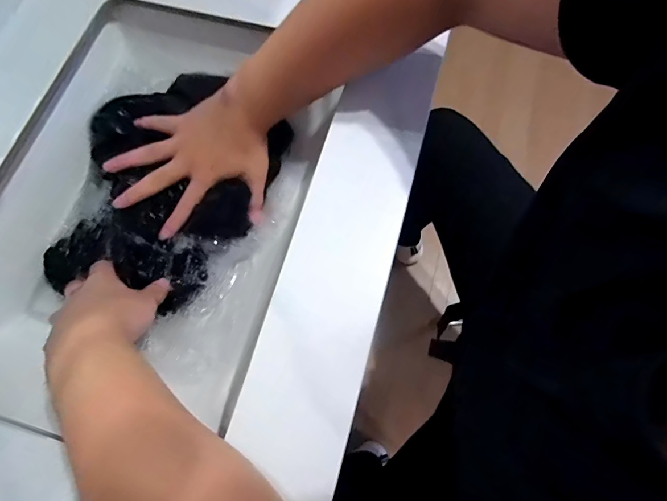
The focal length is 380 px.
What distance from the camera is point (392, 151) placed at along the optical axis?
37.6 centimetres

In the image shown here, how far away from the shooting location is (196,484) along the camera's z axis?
0.24m

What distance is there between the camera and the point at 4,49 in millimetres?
427

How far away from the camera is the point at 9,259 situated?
0.44m

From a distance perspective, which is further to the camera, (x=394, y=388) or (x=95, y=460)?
(x=394, y=388)

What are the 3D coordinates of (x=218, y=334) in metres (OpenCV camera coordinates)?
(-0.128, 0.093, 0.427)

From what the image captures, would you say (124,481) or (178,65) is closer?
(124,481)

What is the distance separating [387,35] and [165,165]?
0.888 ft

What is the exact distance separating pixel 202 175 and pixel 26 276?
243 mm

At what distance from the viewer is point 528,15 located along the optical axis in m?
0.29

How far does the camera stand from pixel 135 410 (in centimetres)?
26.4

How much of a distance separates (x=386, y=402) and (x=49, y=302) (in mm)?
864

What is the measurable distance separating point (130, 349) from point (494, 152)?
0.66 metres

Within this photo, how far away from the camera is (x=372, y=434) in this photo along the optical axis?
1.06 metres

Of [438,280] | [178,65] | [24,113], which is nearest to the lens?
[24,113]

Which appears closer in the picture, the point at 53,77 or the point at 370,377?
the point at 53,77

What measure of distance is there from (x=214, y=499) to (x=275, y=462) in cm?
6.3

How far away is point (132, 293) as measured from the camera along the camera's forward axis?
37.0 cm

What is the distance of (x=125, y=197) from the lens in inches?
17.33

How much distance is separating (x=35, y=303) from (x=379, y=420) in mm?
875

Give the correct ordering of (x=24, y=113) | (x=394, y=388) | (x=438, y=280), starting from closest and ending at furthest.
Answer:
(x=24, y=113)
(x=394, y=388)
(x=438, y=280)

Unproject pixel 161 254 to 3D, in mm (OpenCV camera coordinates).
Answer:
(-197, 4, 443)

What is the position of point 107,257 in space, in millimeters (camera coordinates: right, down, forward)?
(-263, 8, 447)
